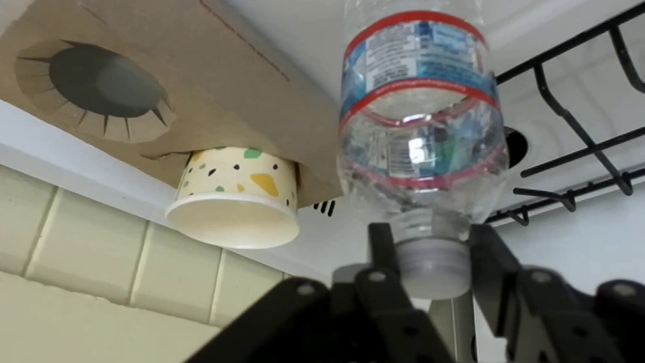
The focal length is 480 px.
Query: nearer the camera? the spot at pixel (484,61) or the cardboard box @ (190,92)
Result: The spot at pixel (484,61)
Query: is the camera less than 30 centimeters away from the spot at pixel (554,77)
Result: No
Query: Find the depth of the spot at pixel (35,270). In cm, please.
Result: 39.3 centimeters
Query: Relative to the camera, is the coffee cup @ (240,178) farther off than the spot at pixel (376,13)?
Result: Yes
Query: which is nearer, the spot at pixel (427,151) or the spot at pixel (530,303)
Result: The spot at pixel (530,303)
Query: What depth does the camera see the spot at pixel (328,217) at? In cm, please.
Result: 55.1 centimeters
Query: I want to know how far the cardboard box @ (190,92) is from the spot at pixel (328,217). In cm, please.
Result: 30.3 centimeters
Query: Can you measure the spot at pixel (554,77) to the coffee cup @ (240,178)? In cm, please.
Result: 27.3 centimeters
